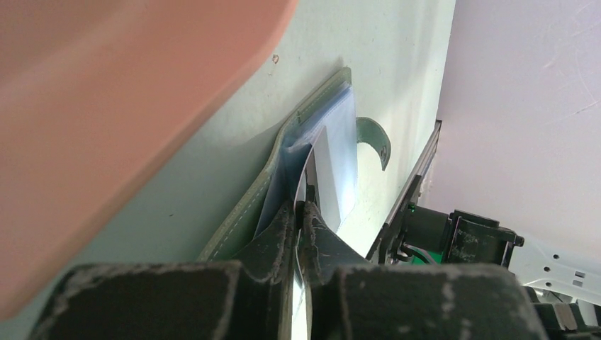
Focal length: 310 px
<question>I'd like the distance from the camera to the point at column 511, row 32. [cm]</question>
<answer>Close to 53.9 cm.</answer>
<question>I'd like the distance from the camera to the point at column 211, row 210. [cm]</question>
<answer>Close to 11.5 cm.</answer>
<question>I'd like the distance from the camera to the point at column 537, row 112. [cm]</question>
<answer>Close to 57.7 cm.</answer>
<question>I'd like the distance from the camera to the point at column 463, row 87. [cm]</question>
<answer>Close to 62.4 cm.</answer>
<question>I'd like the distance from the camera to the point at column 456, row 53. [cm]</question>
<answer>Close to 59.9 cm.</answer>
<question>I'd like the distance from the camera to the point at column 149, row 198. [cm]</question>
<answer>Close to 9.1 cm.</answer>
